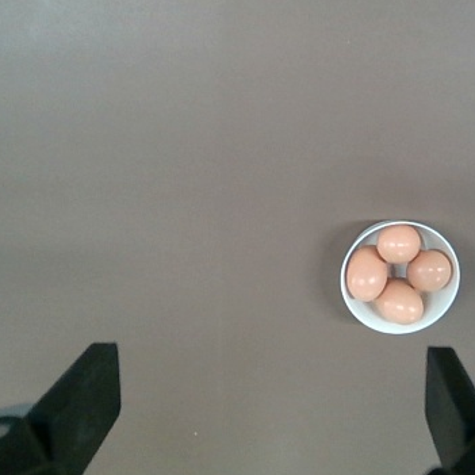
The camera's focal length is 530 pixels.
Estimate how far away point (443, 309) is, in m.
0.532
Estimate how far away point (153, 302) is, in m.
0.568
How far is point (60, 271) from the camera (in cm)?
56.0
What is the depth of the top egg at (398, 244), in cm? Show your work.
Actual span ≈ 4.1 cm
Edges: (378, 244), (420, 244)
Span in pixels = 420 − 378 = 42 px
Depth = focal length × actual span / span in pixels = 530 × 4.1 / 42 = 51.7 cm
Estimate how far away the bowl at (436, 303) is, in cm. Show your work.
Actual span ≈ 12.0 cm
Edges: (340, 277), (459, 277)
Span in pixels = 459 − 340 = 119 px
Depth = focal length × actual span / span in pixels = 530 × 12.0 / 119 = 53.4 cm
